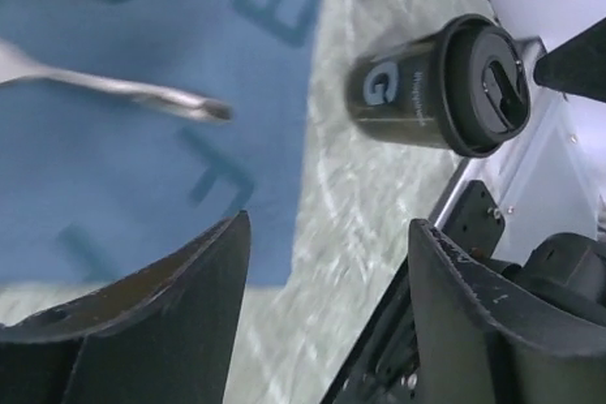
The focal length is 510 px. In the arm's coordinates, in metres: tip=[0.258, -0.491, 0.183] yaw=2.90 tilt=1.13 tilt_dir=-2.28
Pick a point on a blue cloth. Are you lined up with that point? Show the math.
Blue cloth: pixel (67, 184)
Where the gripper would land if lowered vertically: (134, 211)
Offset right in the picture: about -0.032 m
Offset up in the picture: about 0.013 m
Picture right, in the arm's axes = (cos(yaw), sin(yaw)) = (cos(2.90), sin(2.90)) = (-0.971, 0.239)
Picture up, in the arm's axes = (-sin(yaw), cos(yaw)) = (-0.239, -0.971)
Move = offset right * picture right + offset up * picture up = -0.032 * (-0.971, 0.239) + 0.013 * (-0.239, -0.971) = (0.028, -0.020) m
Target = tip + move = (0.258, -0.491) + (0.028, -0.020) = (0.286, -0.511) m
Distance to move = sqrt(0.028^2 + (-0.020)^2) = 0.034 m
Lined up (within 0.02 m)? 0.034 >= 0.02, so no
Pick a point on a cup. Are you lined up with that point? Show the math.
Cup: pixel (448, 89)
Where the gripper would land if lowered vertically: (134, 211)
Offset right in the picture: about 0.141 m
Offset up in the picture: about 0.071 m
Picture right, in the arm's axes = (cos(yaw), sin(yaw)) = (cos(2.90), sin(2.90)) = (-0.971, 0.239)
Picture up, in the arm's axes = (-sin(yaw), cos(yaw)) = (-0.239, -0.971)
Move = offset right * picture right + offset up * picture up = 0.141 * (-0.971, 0.239) + 0.071 * (-0.239, -0.971) = (-0.154, -0.035) m
Target = tip + move = (0.258, -0.491) + (-0.154, -0.035) = (0.104, -0.526) m
Distance to move = sqrt((-0.154)^2 + (-0.035)^2) = 0.158 m
Lined up (within 0.02 m)? 0.158 >= 0.02, so no
